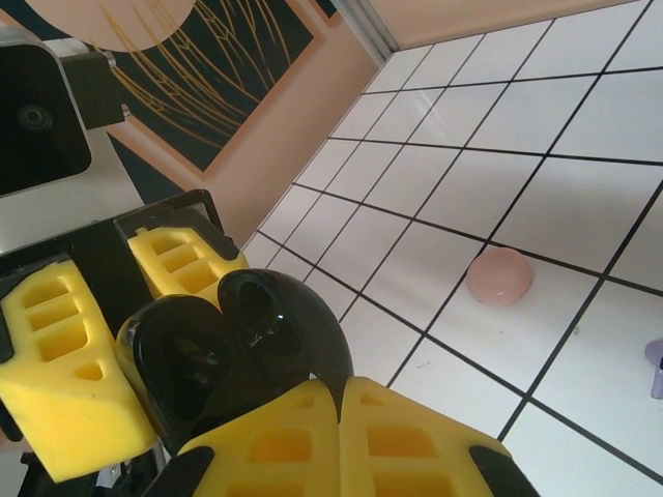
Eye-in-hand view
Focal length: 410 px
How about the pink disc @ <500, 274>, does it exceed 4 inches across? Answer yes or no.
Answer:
no
